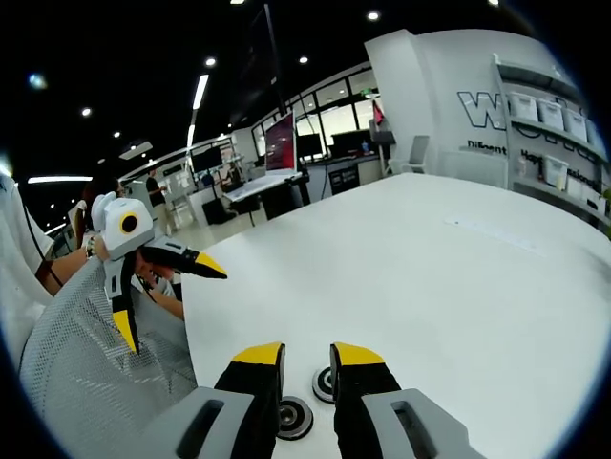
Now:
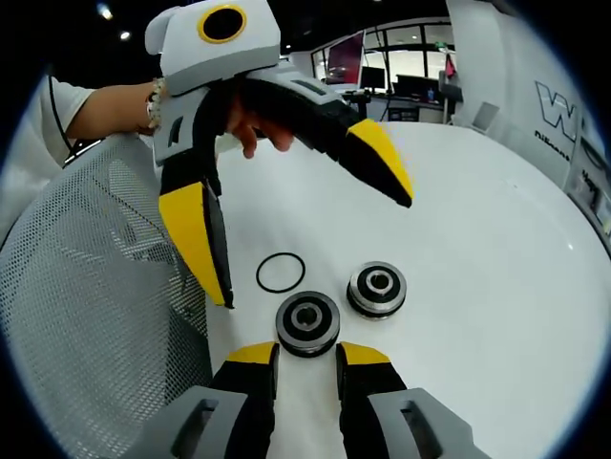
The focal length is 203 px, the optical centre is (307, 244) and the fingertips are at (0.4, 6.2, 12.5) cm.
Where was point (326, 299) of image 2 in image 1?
[298, 400]
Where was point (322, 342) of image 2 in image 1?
[301, 430]
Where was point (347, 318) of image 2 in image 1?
[318, 408]
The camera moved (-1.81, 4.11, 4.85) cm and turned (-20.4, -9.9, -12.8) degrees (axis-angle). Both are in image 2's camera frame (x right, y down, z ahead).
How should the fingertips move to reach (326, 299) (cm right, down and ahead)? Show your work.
Match in image 1: (298, 400)
Lens distortion: too large to triangulate
Estimated depth ≈ 13.1 cm
Right of the camera ≈ 1.3 cm
Down from the camera ≈ 3.7 cm
Offset = (right, down, depth) - fingertips = (1.3, 3.7, 13.1) - (0.4, 6.2, 12.5) = (0.9, -2.5, 0.6) cm
Between the fingers? no
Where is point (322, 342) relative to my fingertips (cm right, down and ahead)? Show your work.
Match in image 1: (301, 430)
Lens distortion: too large to triangulate
Estimated depth ≈ 11.1 cm
Right of the camera ≈ 0.9 cm
Down from the camera ≈ 5.9 cm
Offset = (right, down, depth) - fingertips = (0.9, 5.9, 11.1) - (0.4, 6.2, 12.5) = (0.5, -0.3, -1.4) cm
Between the fingers? yes
